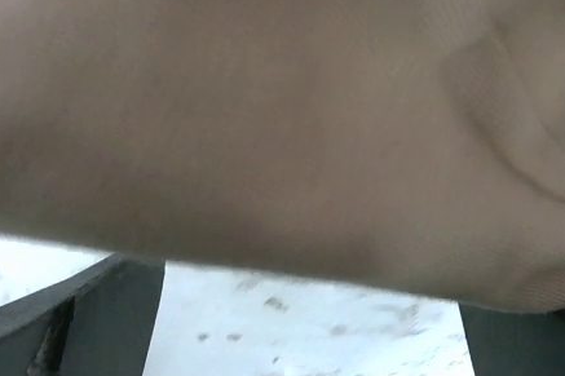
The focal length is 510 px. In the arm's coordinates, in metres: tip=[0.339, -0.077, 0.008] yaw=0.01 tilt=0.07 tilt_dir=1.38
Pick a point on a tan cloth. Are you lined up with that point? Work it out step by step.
Tan cloth: pixel (424, 82)
Spot straight below the gripper: (306, 243)
Gap right in the image ≈ 0.023 m
Gap up in the image ≈ 0.065 m
Image right, in the arm's axes = (cos(yaw), sin(yaw)) = (cos(0.01), sin(0.01)) = (1.000, 0.010)
Image up, in the arm's axes = (-sin(yaw), cos(yaw)) = (-0.010, 1.000)
Move = gap right * image right + gap up * image up = 0.023 * (1.000, 0.010) + 0.065 * (-0.010, 1.000) = (0.022, 0.065) m
Target = tip + move = (0.339, -0.077) + (0.022, 0.065) = (0.361, -0.012) m
Length of the move = sqrt(0.022^2 + 0.065^2) = 0.069 m
Lined up (within 0.02 m)? 0.069 >= 0.02, so no
